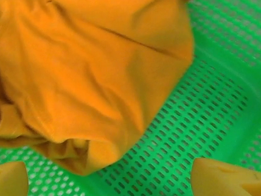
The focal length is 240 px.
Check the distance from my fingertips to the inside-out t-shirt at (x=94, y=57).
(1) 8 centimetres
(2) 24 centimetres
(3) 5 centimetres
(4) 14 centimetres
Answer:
(4)
